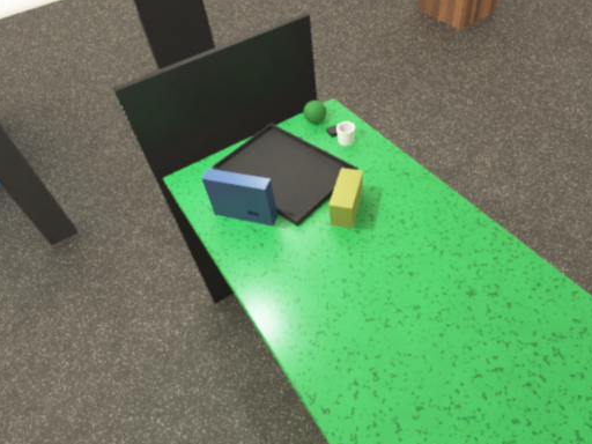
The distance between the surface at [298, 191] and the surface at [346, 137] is 21.2 cm.
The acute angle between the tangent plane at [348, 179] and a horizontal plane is 0 deg.
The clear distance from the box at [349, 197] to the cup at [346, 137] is 16.3 cm.
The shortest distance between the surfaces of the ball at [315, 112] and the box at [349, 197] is 25.6 cm.
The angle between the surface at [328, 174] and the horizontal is 0 deg.
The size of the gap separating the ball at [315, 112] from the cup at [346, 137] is 7.0 cm.
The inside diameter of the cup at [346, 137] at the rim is 4.2 cm.
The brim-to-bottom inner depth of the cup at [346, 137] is 4.1 cm.
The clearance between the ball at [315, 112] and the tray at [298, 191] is 6.6 cm.
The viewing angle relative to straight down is 41 deg.
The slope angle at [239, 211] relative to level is 90 deg.
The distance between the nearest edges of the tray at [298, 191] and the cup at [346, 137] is 6.0 cm.
